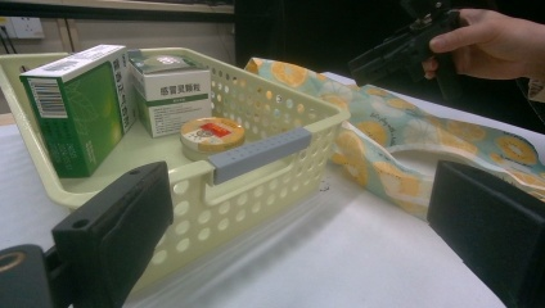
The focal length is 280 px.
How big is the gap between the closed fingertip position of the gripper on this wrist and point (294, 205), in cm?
14.5

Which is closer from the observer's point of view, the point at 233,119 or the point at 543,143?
the point at 233,119

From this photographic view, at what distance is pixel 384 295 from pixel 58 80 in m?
0.279

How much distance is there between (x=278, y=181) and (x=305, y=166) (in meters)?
0.032

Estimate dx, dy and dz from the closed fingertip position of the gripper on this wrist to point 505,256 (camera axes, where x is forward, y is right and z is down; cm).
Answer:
(-4.7, 4.6, 1.7)

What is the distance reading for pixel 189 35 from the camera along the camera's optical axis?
150.7 centimetres

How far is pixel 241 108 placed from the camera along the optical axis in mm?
342

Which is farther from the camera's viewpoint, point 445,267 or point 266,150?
point 445,267

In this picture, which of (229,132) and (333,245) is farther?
(229,132)

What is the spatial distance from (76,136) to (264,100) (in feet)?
0.579

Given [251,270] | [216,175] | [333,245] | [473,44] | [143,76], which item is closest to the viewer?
[216,175]

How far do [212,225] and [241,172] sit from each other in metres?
0.050

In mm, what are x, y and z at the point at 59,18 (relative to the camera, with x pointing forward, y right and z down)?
(1101, -848, -541)

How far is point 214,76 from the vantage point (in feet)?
1.186

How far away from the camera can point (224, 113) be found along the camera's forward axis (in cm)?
36.5

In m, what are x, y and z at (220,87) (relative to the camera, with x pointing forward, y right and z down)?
(0.360, -0.068, -0.086)

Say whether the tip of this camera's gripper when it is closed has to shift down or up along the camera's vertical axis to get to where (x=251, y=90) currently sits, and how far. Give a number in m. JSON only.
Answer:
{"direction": "up", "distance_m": 0.080}

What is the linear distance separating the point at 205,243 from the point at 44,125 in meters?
0.162

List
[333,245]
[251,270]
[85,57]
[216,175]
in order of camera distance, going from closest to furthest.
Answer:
[216,175] < [251,270] < [333,245] < [85,57]

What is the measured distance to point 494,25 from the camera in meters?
0.299

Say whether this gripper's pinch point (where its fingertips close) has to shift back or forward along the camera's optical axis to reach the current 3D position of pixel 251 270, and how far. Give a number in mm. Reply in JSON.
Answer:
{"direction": "forward", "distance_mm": 76}

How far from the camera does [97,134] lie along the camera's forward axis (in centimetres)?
26.2

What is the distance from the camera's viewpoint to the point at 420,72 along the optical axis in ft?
1.179

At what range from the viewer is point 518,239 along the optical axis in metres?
0.063

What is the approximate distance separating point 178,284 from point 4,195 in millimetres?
173

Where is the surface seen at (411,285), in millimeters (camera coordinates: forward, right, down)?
(192, 97, 91)

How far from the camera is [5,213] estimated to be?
0.209 m
